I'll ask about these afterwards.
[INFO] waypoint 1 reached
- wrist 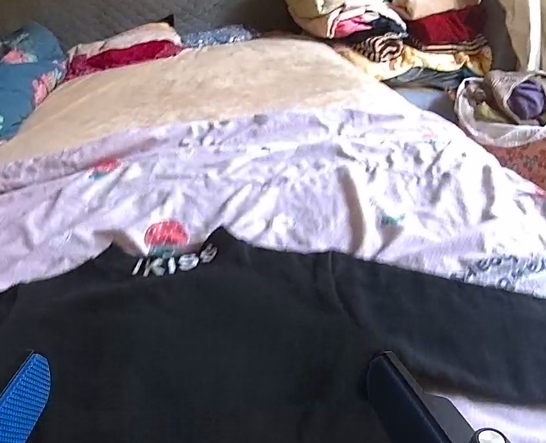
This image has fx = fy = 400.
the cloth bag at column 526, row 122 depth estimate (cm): 121.5
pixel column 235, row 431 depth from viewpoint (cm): 26.2
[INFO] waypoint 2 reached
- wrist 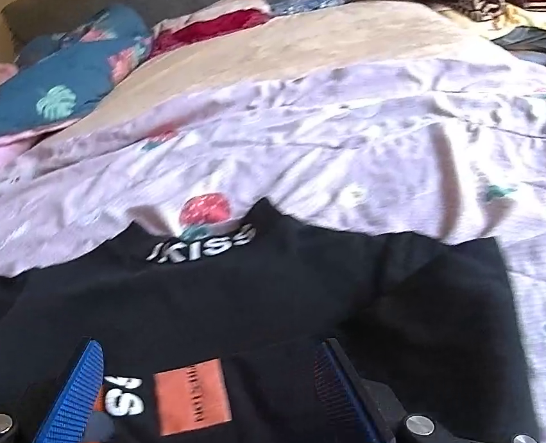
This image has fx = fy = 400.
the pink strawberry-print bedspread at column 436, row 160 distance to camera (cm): 37.2
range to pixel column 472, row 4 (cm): 113.2
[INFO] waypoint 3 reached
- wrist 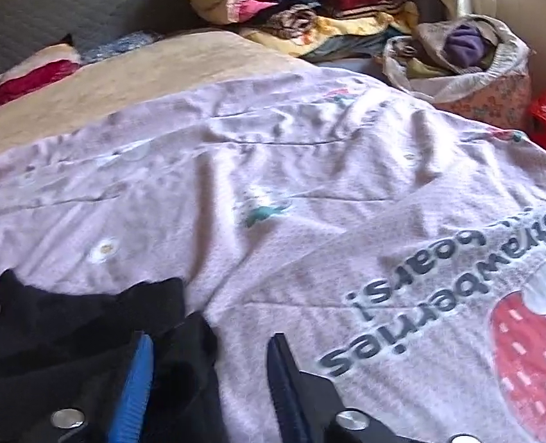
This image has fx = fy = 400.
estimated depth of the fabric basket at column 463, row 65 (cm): 113.2
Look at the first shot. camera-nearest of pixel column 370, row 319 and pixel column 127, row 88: pixel column 370, row 319
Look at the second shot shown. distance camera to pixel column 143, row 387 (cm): 22.2
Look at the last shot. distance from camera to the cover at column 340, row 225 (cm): 28.5
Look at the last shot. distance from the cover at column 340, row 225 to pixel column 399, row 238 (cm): 4.4
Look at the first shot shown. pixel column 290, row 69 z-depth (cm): 118.2
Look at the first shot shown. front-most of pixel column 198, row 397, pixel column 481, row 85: pixel column 198, row 397
